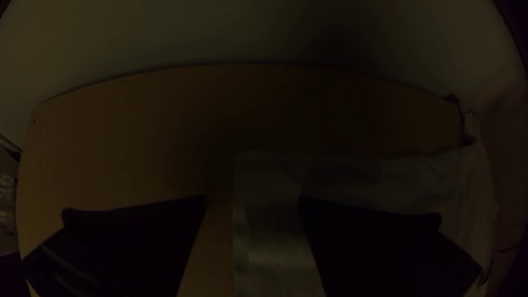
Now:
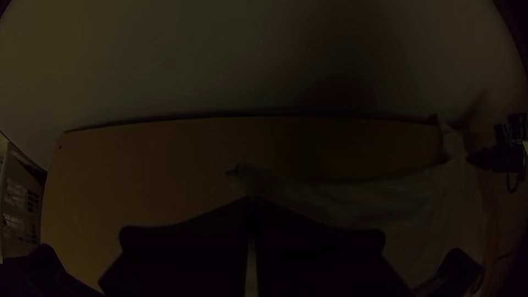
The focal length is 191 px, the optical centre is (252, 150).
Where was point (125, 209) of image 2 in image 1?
[98, 193]
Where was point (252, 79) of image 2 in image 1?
[277, 12]
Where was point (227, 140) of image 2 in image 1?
[242, 89]
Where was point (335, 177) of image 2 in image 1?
[380, 144]
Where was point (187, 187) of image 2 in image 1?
[185, 156]
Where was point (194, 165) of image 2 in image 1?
[194, 123]
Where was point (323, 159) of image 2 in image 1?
[365, 121]
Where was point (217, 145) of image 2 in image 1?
[228, 96]
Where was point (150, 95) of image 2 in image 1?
[137, 35]
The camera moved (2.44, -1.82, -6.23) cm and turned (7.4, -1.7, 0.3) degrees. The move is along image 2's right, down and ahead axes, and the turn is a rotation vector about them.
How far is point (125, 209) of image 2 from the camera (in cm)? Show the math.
In image 1: (98, 193)
Lens distortion: too large to triangulate
Depth by eye: about 17.2 cm
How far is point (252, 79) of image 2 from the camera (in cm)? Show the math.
In image 1: (277, 12)
Lens distortion: too large to triangulate
Depth by eye: about 20.0 cm
